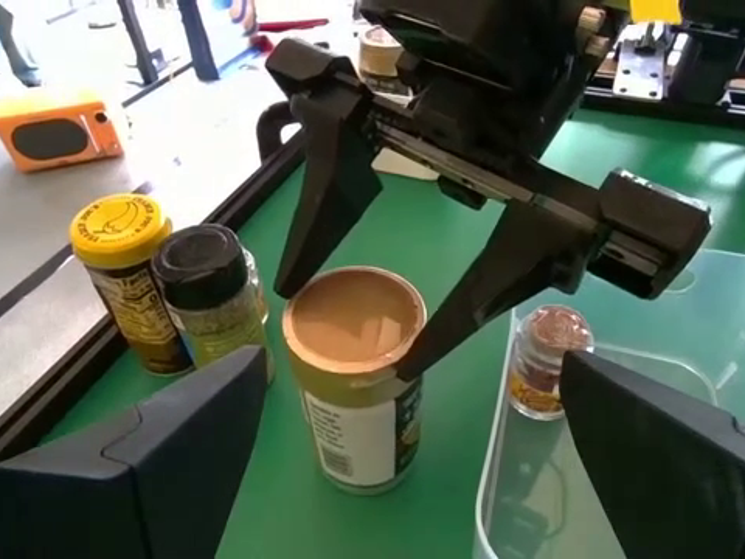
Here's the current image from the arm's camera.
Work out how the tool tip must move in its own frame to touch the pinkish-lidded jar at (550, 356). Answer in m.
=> Move 0.083 m to the right, 0.066 m down and 0.132 m forward.
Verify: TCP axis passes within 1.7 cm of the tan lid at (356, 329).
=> no
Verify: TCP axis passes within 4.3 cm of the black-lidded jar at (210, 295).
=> no
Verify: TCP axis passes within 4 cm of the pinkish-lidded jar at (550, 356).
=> no
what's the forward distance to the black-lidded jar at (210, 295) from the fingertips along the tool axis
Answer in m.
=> Roughly 0.131 m.
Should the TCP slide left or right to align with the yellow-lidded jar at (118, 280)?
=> My answer: left.
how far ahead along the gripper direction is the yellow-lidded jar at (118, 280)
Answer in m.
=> 0.151 m along the approach axis.
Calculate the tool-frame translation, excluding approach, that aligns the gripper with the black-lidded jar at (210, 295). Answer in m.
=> Aligning the claw with the black-lidded jar at (210, 295) in the end effector's frame takes 0.087 m to the left and 0.033 m down.
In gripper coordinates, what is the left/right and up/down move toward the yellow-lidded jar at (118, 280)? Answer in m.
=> In the tool frame, pointing the fingers straight at the yellow-lidded jar at (118, 280) calls for a shift of 0.141 m to the left and 0.032 m down.
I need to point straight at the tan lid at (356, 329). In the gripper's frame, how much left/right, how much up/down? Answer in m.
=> To center the tan lid at (356, 329) on the tool axis, the gripper moves 0.015 m to the left and 0.033 m down.
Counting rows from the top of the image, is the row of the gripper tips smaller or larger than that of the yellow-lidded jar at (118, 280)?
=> The row number is larger for the gripper tips.
